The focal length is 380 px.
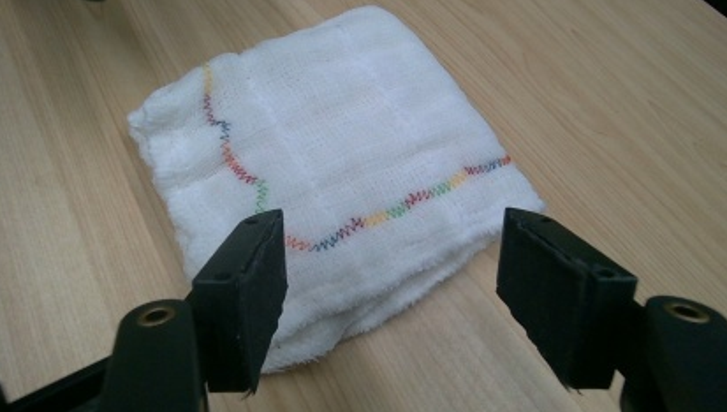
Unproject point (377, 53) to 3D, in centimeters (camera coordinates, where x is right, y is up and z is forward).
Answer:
(0.7, 7.0, 17.6)

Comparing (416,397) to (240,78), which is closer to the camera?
(416,397)

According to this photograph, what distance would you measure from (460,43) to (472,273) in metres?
0.160

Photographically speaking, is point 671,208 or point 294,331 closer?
point 294,331

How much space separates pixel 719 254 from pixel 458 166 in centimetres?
16.3

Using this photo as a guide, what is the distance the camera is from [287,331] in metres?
0.128

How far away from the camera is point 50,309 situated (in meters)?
0.132

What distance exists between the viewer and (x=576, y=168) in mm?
218

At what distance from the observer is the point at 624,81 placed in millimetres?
269

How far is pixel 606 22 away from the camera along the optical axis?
0.999 feet

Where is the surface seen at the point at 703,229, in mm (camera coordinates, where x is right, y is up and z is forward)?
(191, -13, 215)

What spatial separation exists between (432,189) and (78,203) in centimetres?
14.3

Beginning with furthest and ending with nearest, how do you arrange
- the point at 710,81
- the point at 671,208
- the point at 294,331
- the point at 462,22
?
the point at 710,81
the point at 462,22
the point at 671,208
the point at 294,331

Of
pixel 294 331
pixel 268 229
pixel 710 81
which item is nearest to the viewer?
pixel 268 229

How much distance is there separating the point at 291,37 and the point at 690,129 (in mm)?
268

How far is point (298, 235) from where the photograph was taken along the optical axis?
0.464 ft

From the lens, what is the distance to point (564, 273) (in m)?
0.073

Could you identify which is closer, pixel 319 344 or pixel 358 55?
pixel 319 344

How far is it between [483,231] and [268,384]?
0.336 feet

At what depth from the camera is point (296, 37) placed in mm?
175

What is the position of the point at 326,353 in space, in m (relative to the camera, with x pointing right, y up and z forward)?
(-0.013, -0.052, 0.135)

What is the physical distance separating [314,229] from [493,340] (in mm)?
88

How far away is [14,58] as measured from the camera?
0.584 feet
